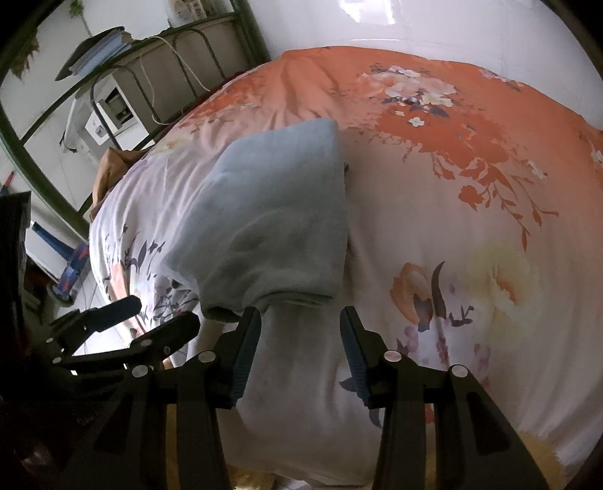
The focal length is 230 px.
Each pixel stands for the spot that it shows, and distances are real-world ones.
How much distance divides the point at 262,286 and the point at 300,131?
0.605 ft

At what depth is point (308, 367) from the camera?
0.148 m

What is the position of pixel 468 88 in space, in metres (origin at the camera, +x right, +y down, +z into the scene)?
(0.361, -0.359, 0.310)

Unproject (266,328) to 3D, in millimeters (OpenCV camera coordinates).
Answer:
(-27, 55, 165)

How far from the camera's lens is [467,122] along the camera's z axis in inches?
9.96

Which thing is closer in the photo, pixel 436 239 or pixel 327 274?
pixel 327 274

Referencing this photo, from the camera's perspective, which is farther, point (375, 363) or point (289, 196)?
point (289, 196)

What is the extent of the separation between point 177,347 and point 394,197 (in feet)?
0.707

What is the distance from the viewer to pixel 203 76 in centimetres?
52.3

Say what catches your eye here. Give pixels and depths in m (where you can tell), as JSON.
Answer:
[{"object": "white tiled wall", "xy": [414, 26]}, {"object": "pants", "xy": [271, 218], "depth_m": 0.173}]

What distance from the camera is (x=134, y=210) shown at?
0.281m

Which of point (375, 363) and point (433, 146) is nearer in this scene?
point (375, 363)

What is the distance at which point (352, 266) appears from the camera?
0.173 metres

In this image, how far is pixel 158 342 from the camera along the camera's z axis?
0.104 m

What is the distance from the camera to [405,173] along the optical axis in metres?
0.223

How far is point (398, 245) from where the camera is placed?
0.583 ft

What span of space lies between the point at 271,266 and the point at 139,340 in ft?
0.310

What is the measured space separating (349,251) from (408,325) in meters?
0.073
